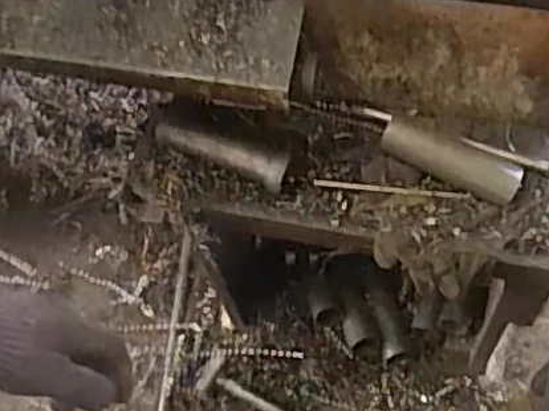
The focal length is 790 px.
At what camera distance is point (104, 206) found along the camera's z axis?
5.110 feet

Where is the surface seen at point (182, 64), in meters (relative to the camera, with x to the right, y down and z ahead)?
(-0.090, -0.138, 0.783)

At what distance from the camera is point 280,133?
100.6cm

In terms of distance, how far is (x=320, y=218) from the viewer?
37.23 inches

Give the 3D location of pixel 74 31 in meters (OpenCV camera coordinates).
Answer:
(-0.198, -0.173, 0.802)

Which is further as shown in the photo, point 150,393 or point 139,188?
point 150,393

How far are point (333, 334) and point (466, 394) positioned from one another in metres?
0.252

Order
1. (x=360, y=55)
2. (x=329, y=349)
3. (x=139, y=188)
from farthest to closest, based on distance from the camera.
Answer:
(x=329, y=349), (x=139, y=188), (x=360, y=55)

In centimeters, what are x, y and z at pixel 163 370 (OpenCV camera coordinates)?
(-19.7, 29.4, 140.7)

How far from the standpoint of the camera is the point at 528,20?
0.778 meters

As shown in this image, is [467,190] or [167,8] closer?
[167,8]

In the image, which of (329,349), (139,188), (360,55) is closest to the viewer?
(360,55)

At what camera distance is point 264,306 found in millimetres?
1399

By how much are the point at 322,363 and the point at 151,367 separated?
0.309 metres

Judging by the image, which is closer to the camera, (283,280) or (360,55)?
(360,55)

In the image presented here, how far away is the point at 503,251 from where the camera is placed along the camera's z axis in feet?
2.970

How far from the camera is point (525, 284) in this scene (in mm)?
958

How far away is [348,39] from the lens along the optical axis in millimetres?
874

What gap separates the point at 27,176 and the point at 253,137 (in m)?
0.687

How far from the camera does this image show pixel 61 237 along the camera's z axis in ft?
5.202

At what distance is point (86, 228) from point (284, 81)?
0.905 meters

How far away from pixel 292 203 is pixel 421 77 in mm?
212

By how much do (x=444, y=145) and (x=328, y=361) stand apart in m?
0.574
